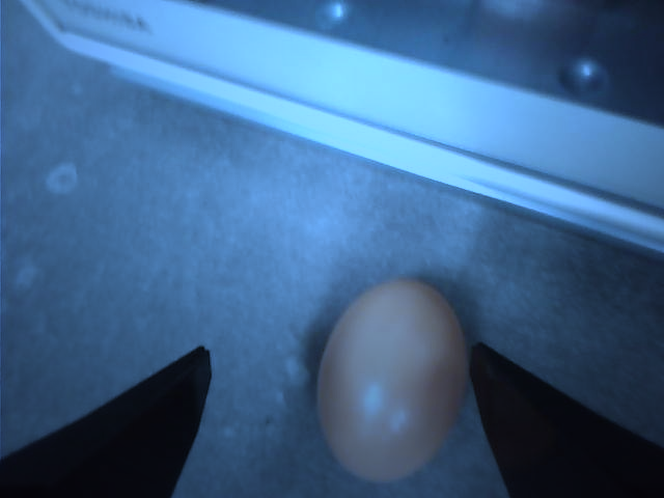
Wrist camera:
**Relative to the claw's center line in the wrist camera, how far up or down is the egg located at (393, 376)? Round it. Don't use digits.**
Down by one centimetre.

